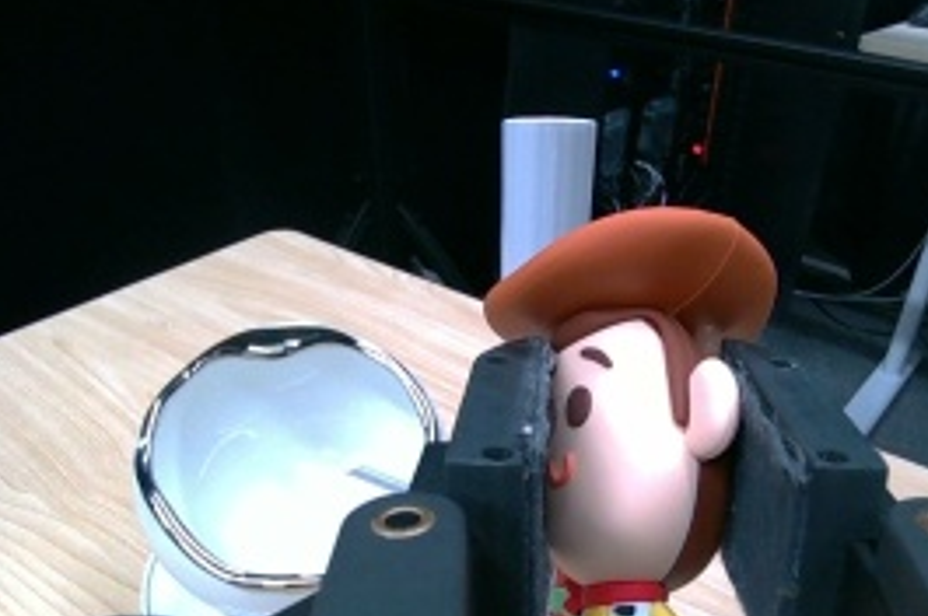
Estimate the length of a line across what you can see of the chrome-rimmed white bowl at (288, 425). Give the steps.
Physical size: about 12.3 cm
Opposite edges: (167, 568), (368, 343)
Apparent size = sqrt((368 - 167)^2 + (568 - 343)^2) = 302 px
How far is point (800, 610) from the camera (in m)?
0.080
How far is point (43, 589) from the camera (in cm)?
37.2
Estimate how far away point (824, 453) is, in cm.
7.8
